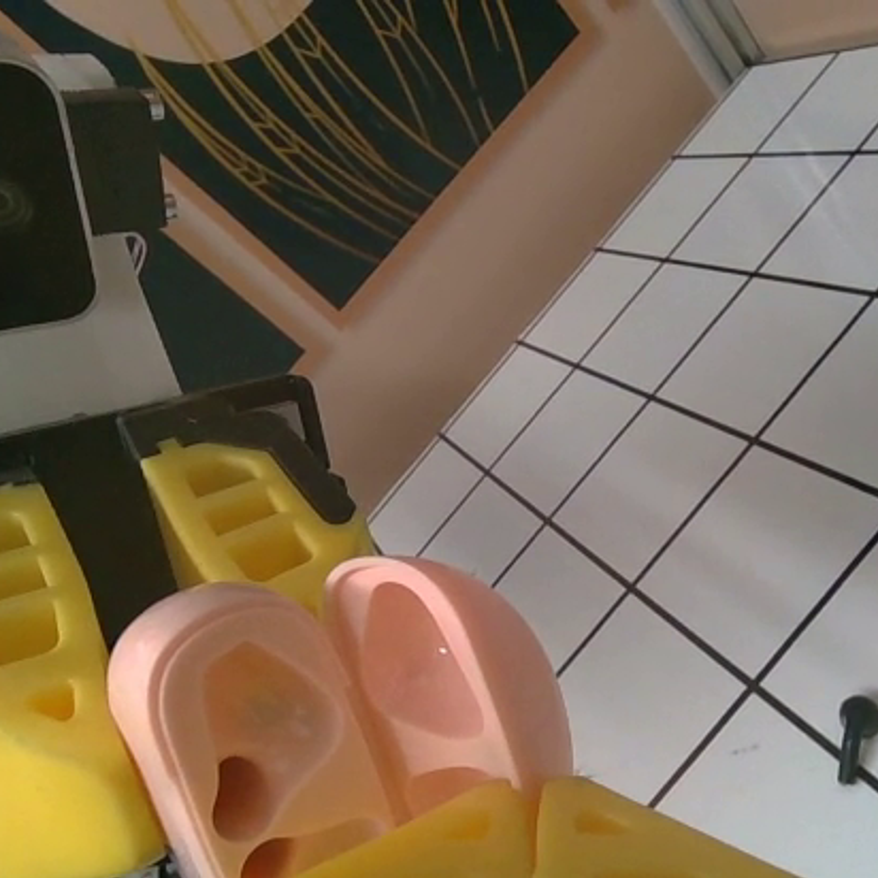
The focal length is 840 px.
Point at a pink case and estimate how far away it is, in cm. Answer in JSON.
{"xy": [288, 736], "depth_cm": 9.1}
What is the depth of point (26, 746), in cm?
9.1
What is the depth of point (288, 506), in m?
0.131
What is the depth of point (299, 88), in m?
0.631
